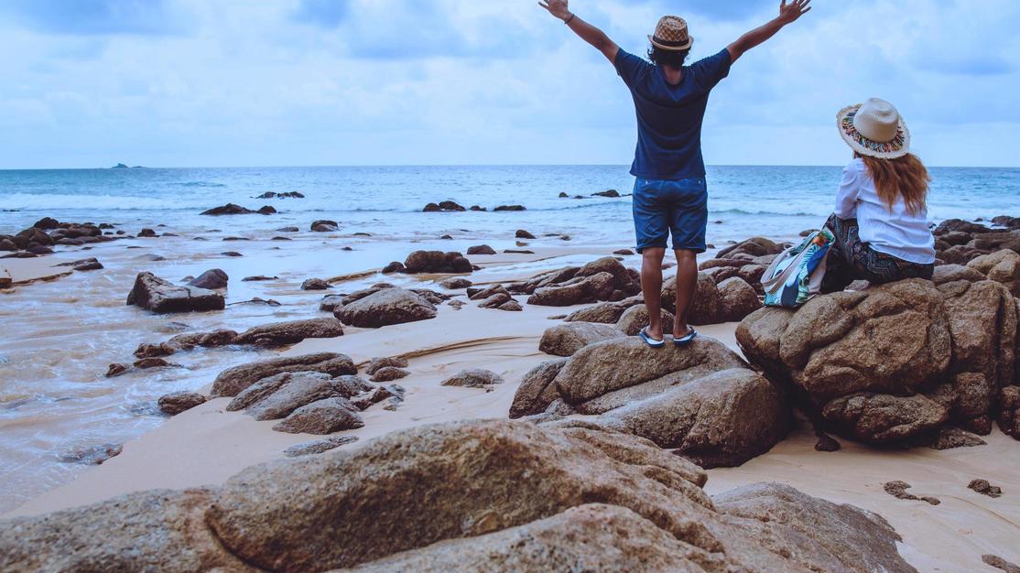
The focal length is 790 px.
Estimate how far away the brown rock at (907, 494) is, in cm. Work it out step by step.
Opposite edges: (883, 485), (940, 504)
True size ≈ 36.5 cm
Size in pixels = sqrt((940 - 883)^2 + (504 - 485)^2) = 60 px
Distance from the camera = focal length * true size / size in pixels = 790 * 36.5 / 60 = 480.6 cm
